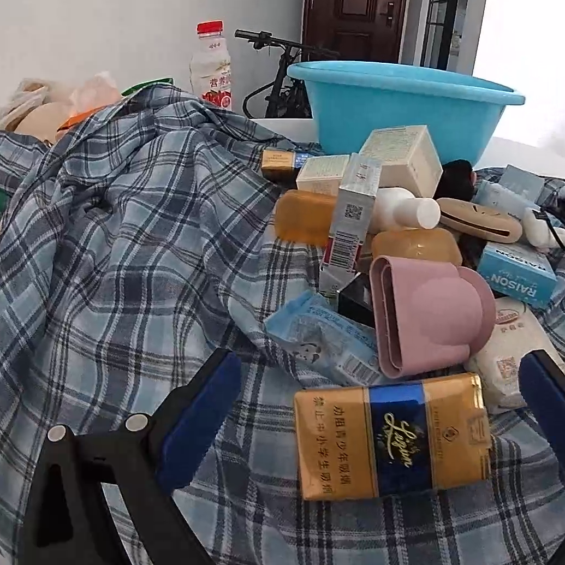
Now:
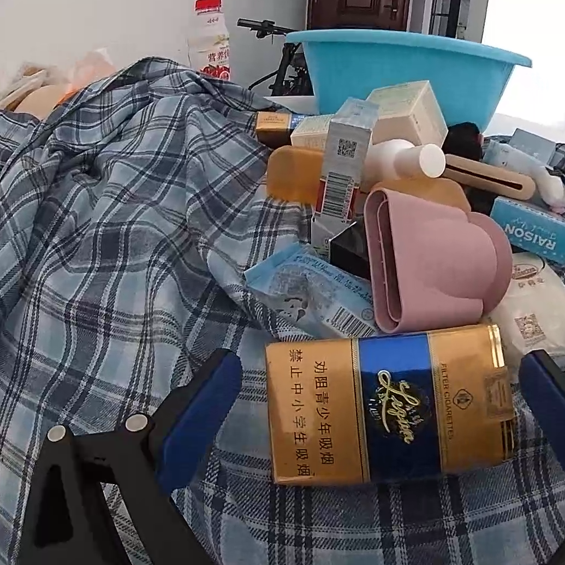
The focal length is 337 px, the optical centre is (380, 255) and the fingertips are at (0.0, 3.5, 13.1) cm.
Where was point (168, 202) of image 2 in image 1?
[183, 242]
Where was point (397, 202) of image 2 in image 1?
[398, 267]
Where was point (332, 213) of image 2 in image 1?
[338, 264]
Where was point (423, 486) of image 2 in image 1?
[419, 499]
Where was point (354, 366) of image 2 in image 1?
[365, 410]
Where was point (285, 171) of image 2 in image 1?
[292, 215]
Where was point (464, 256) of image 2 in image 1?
[454, 310]
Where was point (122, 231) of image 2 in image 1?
[144, 276]
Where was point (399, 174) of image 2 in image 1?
[399, 224]
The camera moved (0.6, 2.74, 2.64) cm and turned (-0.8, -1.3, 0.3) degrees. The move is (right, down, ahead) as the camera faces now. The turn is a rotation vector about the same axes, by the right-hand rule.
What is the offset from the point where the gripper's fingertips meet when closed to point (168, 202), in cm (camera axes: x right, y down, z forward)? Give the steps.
Match in image 1: (183, 242)
Lens distortion: too large to triangulate
Estimated depth ≈ 21.6 cm
Right of the camera ≈ -16.0 cm
Down from the camera ≈ -4.0 cm
From the fingertips = (right, down, depth) − fingertips = (-16.0, -4.0, 21.6) − (0.0, 3.5, 13.1) = (-16.0, -7.5, 8.5) cm
Is that point where the fingertips would close? no
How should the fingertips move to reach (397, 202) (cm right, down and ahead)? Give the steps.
Match in image 1: (398, 267)
Lens distortion: small
With the camera's turn undone = (398, 267) rotated by (0.8, 1.3, -0.3) degrees = (406, 262)
Shift in y = 262 − 202 = 60 px
Pixels from centre = 262 − 255 = 7 px
Depth = (focal length × move down − pixels from centre × move ahead) / shift = (337 × 2.74 − 7 × 2.64) / 60 = (923.38 − 18.48) / 60 = 904.9 / 60 = 15.1 cm
Right of the camera = (x − centre x) × depth / focal length = (397 − 380) × 15.1 / 337 = 0.8 cm
Down from the camera = (y − centre y) × depth / focal length = (202 − 255) × 15.1 / 337 = -2.4 cm
From the fingertips = (right, down, depth) − fingertips = (0.8, -2.4, 15.1) − (0.0, 3.5, 13.1) = (0.8, -5.9, 2.0) cm
Is that point where the fingertips would close? no
